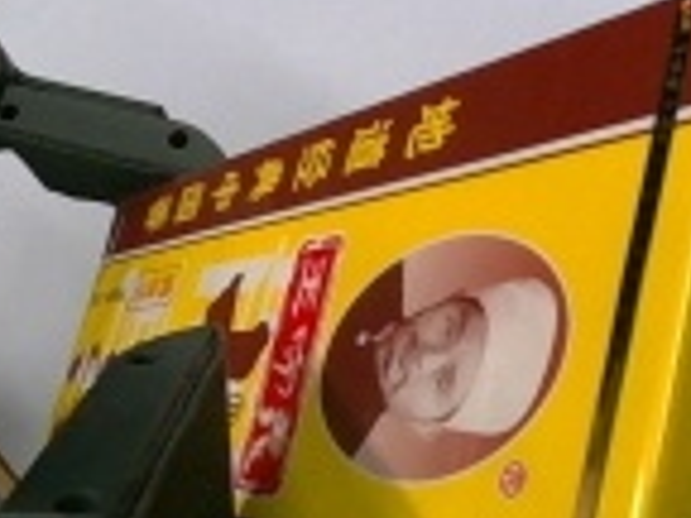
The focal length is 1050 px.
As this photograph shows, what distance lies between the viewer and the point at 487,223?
9.3cm

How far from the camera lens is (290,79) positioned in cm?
36.2

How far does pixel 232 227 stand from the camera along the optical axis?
13.5cm

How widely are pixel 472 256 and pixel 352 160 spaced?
0.089 feet

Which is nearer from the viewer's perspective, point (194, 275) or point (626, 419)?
point (626, 419)

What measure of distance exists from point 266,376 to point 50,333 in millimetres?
263

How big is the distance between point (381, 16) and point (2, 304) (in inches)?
6.61

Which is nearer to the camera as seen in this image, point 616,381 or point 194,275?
point 616,381

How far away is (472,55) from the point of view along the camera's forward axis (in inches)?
12.99

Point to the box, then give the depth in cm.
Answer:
(525, 400), 8.2 cm

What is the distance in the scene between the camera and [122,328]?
0.15 meters

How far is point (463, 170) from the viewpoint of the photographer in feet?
0.32

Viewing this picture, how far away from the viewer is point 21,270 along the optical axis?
0.38 metres

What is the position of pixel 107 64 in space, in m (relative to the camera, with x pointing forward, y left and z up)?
(0.411, 0.090, 0.074)

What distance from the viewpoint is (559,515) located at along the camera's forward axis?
76mm

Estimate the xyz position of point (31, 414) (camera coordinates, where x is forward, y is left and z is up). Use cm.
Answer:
(34.9, 10.3, -5.2)

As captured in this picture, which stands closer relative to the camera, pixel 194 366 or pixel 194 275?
pixel 194 366
